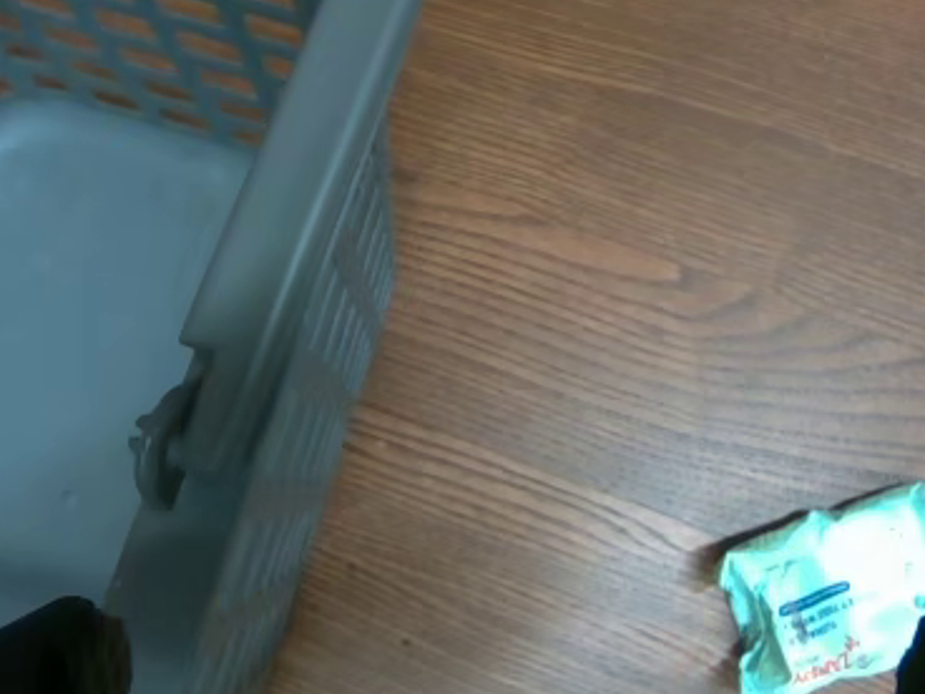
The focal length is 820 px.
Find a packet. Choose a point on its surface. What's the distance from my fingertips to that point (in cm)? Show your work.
Where the fingertips would meet: pixel (496, 651), depth ≈ 9.5 cm
Packet: pixel (835, 582), depth ≈ 36.6 cm
Ahead = object depth - fingertip depth = 36.6 - 9.5 = 27.1 cm
Right of the fingertips ≈ 15.0 cm
Down from the fingertips ≈ 6.5 cm
Distance = √(ahead² + right² + down²) = √(27.1² + 15.0² + 6.5²) = 31.6 cm
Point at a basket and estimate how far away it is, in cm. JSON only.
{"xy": [46, 209], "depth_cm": 39.9}
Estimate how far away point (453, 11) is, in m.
0.443
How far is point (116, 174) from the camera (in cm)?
40.3
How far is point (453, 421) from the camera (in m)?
0.404
